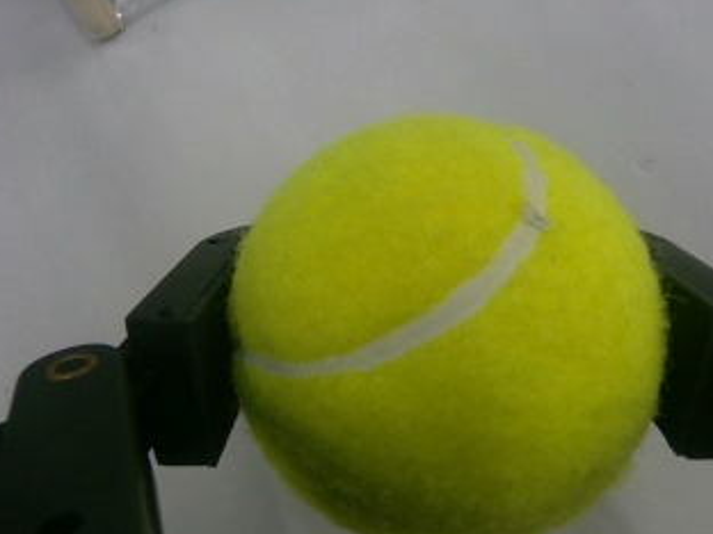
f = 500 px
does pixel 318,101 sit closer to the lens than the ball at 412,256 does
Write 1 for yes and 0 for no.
0
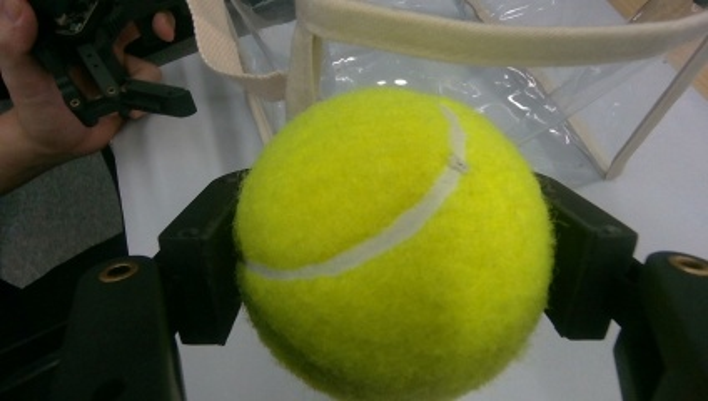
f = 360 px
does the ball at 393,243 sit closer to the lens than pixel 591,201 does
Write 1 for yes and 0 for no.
1
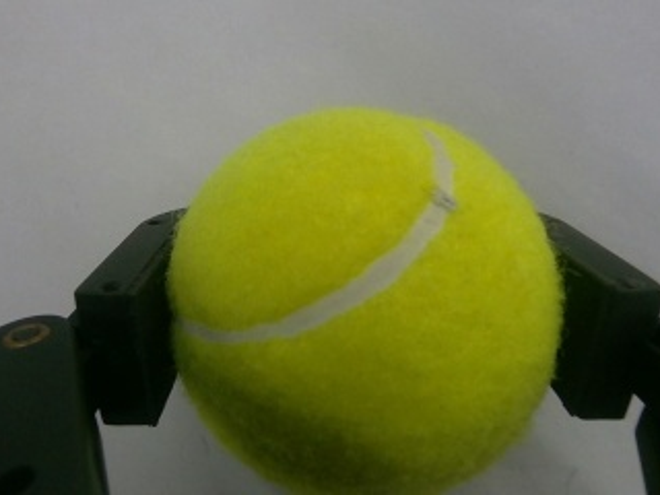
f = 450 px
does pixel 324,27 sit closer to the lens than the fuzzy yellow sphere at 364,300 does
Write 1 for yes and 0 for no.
0
